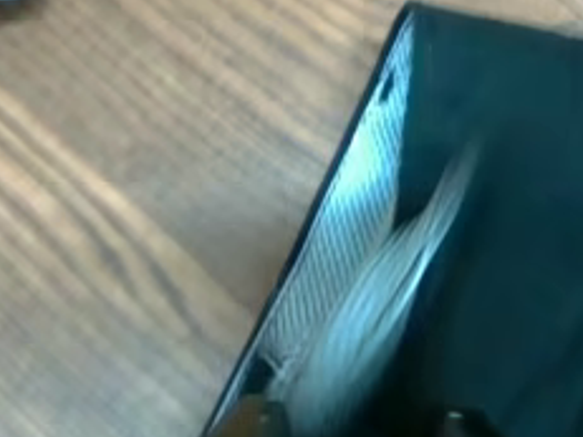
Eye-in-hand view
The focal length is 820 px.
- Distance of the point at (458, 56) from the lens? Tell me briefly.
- Seen from the camera, the point at (458, 56) lies at a depth of 8.7 inches.
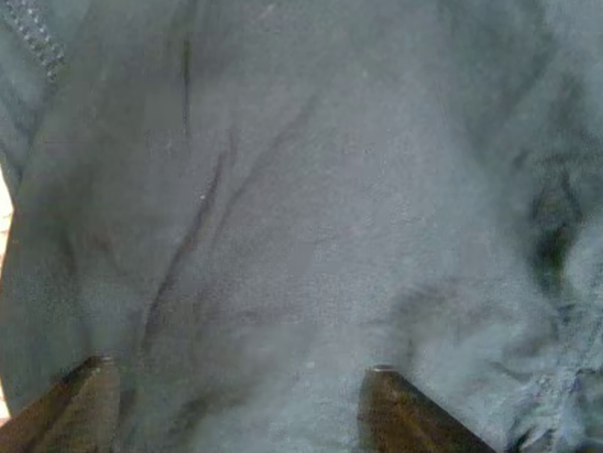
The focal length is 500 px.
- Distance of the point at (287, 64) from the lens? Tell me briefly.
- Seen from the camera, the point at (287, 64) lies at a depth of 7.1 inches.
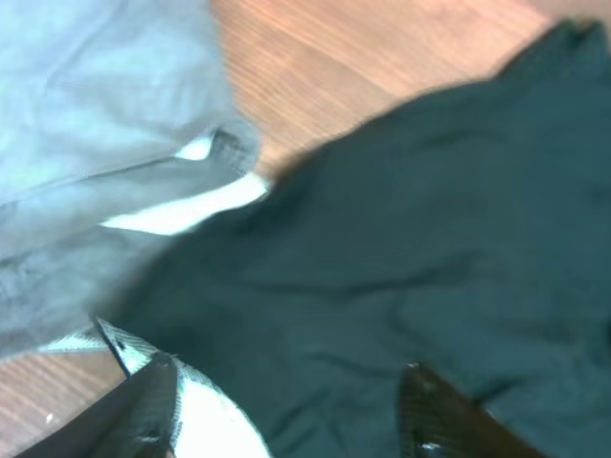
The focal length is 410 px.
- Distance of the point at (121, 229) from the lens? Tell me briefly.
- Seen from the camera, the point at (121, 229) lies at a depth of 8.3 inches.
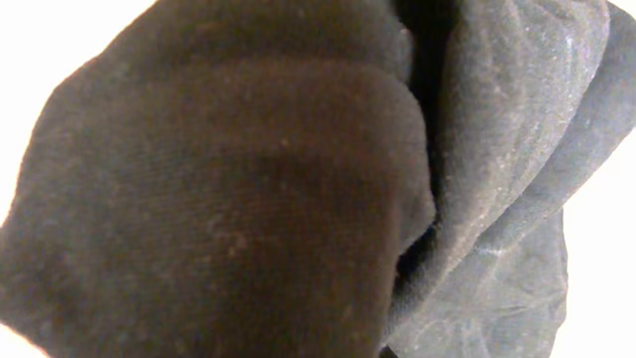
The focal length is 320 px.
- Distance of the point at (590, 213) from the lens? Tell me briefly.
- Seen from the camera, the point at (590, 213) lies at a depth of 14.8 inches.
